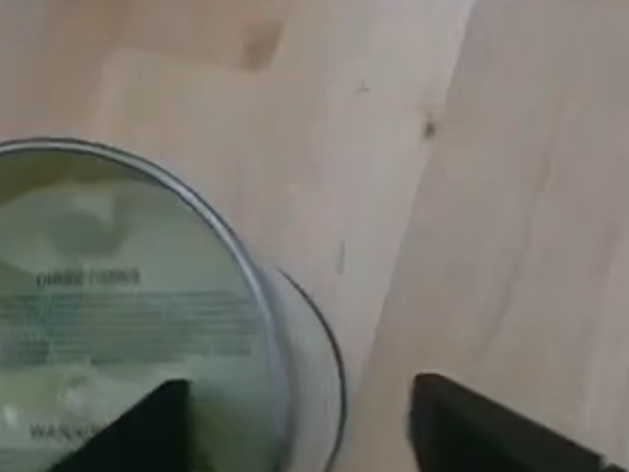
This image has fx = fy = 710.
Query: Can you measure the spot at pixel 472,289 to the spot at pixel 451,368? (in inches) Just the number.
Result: 0.8
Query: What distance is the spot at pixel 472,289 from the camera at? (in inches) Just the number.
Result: 6.9
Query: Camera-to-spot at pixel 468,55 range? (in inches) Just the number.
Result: 7.5
